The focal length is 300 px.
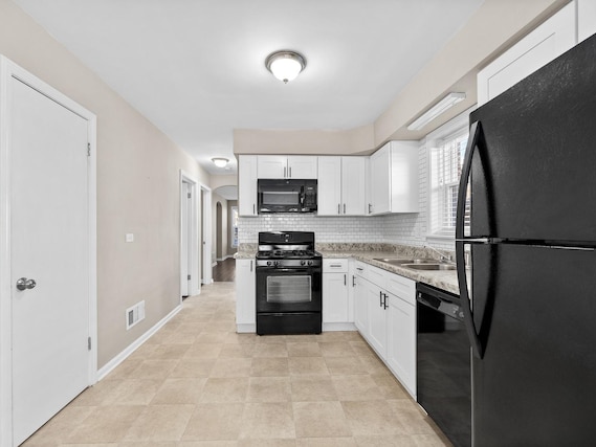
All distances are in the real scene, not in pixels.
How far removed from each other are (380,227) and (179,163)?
10.3ft

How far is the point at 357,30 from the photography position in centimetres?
197

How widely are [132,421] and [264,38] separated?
2.67 m

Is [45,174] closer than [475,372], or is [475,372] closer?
[475,372]

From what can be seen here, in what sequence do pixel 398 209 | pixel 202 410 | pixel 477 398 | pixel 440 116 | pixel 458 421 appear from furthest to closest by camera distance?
pixel 398 209, pixel 440 116, pixel 202 410, pixel 458 421, pixel 477 398

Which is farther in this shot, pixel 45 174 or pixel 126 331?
pixel 126 331

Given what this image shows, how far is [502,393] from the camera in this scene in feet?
3.22

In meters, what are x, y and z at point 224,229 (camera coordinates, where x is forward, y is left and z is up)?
(11.88, 2.96, -0.25)

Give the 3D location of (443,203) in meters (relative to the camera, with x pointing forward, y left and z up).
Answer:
(3.03, -1.43, 0.20)

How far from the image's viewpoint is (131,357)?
283 centimetres

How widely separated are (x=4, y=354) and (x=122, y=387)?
0.98 meters

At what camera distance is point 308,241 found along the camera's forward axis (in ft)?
13.6

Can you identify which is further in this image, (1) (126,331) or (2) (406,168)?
(2) (406,168)

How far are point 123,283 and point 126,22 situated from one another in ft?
7.04

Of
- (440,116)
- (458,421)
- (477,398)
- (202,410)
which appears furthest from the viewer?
(440,116)

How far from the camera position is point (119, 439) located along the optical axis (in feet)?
5.72

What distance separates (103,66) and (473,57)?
2618mm

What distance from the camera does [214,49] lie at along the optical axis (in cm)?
210

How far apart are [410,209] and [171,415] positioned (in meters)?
2.89

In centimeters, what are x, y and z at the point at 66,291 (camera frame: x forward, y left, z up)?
(201, 161, -47)

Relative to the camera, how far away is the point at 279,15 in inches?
70.5

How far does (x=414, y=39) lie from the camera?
81.4 inches

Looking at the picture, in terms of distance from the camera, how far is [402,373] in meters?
2.27
